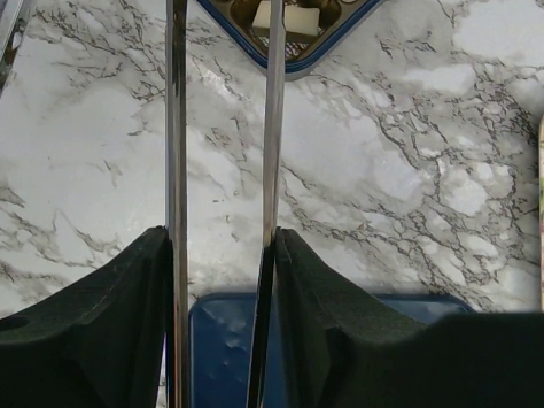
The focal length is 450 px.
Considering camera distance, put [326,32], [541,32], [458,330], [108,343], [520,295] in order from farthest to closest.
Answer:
1. [520,295]
2. [541,32]
3. [326,32]
4. [108,343]
5. [458,330]

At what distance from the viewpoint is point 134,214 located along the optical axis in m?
0.287

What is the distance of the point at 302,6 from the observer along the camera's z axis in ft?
0.817

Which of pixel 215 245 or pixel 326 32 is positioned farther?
pixel 215 245

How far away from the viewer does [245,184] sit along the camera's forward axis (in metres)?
0.282

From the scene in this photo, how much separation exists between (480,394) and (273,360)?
0.282 metres

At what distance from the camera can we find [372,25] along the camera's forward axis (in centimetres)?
26.3

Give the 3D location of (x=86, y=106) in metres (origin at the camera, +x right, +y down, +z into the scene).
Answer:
(-0.118, -0.062, 0.276)

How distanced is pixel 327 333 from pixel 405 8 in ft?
0.813

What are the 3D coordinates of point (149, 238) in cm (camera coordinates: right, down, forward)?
(-3.5, 1.0, 12.8)

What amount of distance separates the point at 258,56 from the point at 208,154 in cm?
8.2

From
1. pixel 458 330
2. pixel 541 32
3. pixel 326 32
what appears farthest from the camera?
pixel 541 32

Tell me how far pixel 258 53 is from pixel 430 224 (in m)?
0.151

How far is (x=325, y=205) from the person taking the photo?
28.3 cm

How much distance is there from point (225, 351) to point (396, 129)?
0.179m

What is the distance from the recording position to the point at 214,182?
0.926ft

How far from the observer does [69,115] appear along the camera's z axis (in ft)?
0.908

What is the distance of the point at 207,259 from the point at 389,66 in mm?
164

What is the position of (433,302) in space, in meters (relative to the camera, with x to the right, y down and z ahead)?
(0.099, 0.061, 0.287)

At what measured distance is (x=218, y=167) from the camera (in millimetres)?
281

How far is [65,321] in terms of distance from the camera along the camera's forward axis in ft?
0.239

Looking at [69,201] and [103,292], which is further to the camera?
[69,201]

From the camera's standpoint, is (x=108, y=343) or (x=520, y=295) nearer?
(x=108, y=343)
